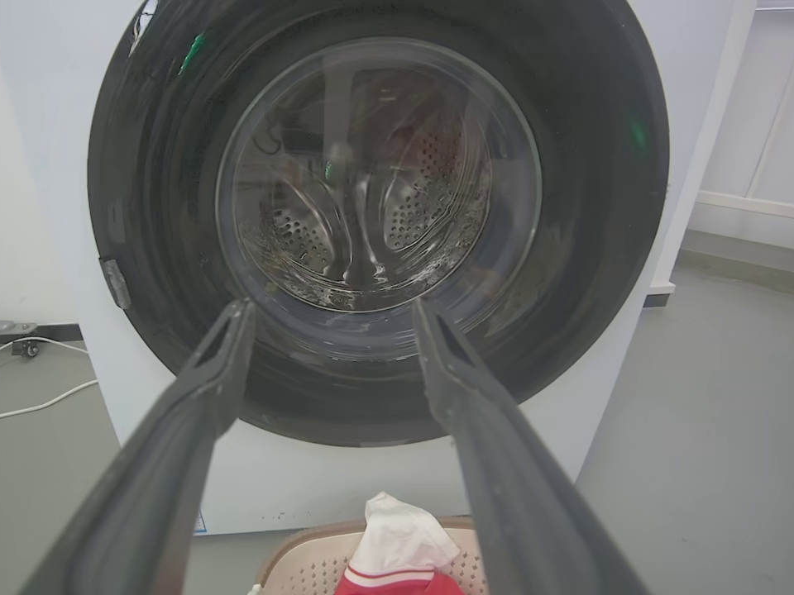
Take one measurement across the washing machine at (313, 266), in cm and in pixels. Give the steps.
True size ≈ 54.8 cm
Edge pixels: (61, 266), (646, 266)
Size in pixels = 646 - 61 = 585 px
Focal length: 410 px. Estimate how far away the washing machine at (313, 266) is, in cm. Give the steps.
Depth = focal length × true size / size in pixels = 410 × 54.8 / 585 = 38.4 cm
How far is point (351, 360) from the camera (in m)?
0.440
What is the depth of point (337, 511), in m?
0.563
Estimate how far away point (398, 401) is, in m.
0.437
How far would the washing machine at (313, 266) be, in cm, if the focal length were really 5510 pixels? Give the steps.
Depth = focal length × true size / size in pixels = 5510 × 54.8 / 585 = 516.2 cm
